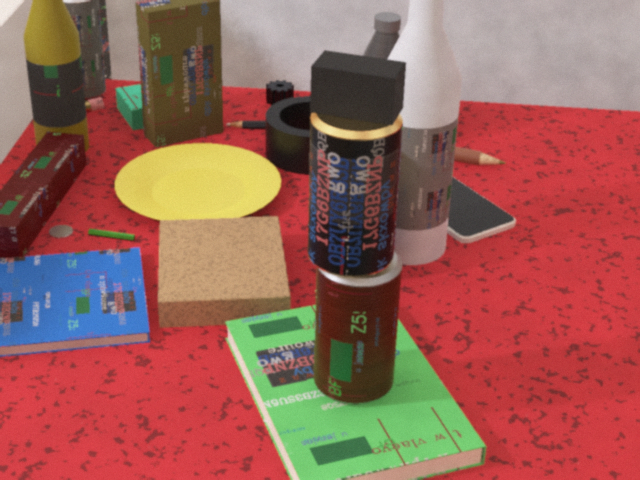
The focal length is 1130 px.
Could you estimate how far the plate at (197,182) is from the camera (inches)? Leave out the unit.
49.2

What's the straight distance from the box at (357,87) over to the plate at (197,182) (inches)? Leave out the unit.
19.4

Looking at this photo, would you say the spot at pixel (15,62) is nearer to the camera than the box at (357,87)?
no

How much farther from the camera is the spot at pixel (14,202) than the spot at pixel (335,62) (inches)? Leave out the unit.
13.4

